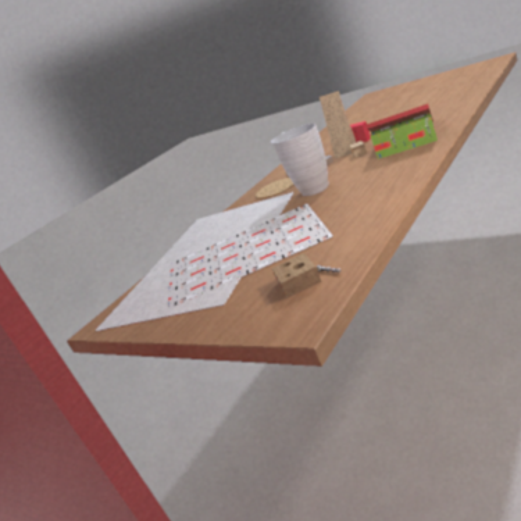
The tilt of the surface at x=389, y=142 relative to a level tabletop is 90 degrees.
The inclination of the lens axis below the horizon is 22 degrees.
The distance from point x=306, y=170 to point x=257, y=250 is 0.227 meters.
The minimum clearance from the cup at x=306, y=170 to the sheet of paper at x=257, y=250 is 0.046 meters.
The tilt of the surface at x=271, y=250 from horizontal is 0 degrees.
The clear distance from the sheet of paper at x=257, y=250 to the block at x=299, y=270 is 0.072 meters.
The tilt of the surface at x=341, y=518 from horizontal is 0 degrees.
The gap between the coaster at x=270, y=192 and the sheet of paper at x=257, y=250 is 0.148 meters.
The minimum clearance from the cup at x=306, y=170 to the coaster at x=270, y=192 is 0.061 meters.
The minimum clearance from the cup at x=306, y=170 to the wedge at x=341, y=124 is 0.158 meters.
